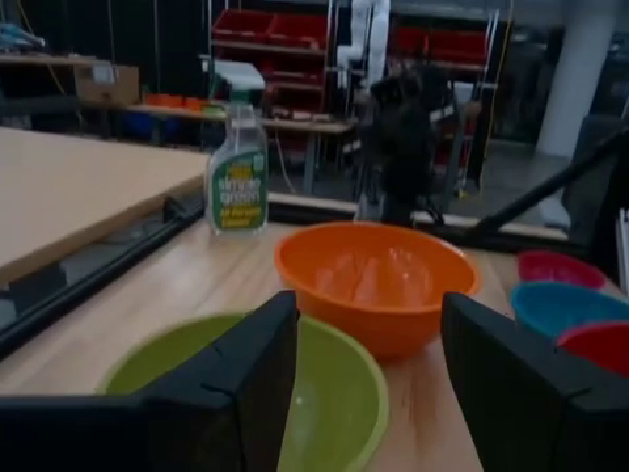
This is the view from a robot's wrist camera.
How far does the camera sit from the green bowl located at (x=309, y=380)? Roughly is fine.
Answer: The depth is 35 cm.
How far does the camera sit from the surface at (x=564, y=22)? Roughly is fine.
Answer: The depth is 445 cm.
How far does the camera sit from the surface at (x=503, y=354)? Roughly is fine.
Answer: The depth is 7 cm.
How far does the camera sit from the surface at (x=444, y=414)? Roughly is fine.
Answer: The depth is 37 cm.
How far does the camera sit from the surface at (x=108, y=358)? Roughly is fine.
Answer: The depth is 42 cm.
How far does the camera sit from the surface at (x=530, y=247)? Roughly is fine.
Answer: The depth is 74 cm.
